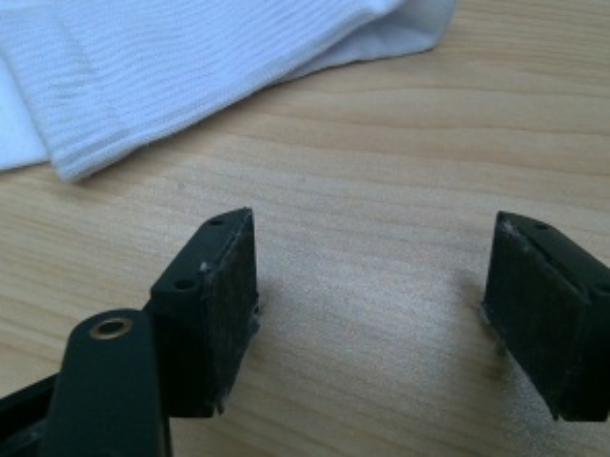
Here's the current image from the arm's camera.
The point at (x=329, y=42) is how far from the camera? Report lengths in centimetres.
It's about 13.5 cm away.

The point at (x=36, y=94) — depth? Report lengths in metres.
About 0.127 m from the camera.

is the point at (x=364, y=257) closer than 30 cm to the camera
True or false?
True.

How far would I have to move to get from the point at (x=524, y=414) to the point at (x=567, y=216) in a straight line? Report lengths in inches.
2.1 in or so.

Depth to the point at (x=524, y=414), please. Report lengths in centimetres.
Somewhere near 9.0 cm.

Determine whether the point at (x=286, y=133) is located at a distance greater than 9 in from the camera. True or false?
False.

